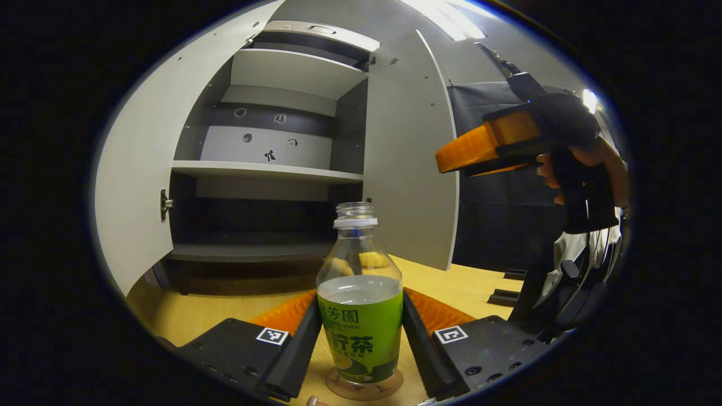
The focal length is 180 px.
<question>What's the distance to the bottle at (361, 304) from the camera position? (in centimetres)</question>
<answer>Roughly 9.3 cm.</answer>
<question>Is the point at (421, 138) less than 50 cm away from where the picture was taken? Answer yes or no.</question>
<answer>Yes</answer>
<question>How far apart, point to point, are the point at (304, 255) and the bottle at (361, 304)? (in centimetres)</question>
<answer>About 30.2 cm.</answer>
